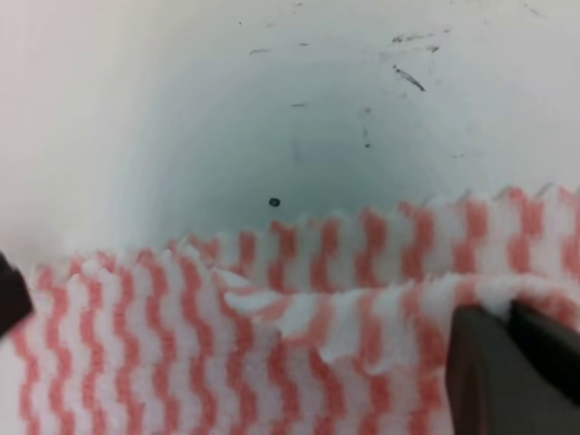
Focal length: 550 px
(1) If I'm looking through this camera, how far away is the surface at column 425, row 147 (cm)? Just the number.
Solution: 17.5
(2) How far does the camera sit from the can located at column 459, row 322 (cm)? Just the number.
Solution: not in frame
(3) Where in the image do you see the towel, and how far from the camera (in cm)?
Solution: column 227, row 335, 15.8 centimeters
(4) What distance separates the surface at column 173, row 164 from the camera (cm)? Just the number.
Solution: 20.4
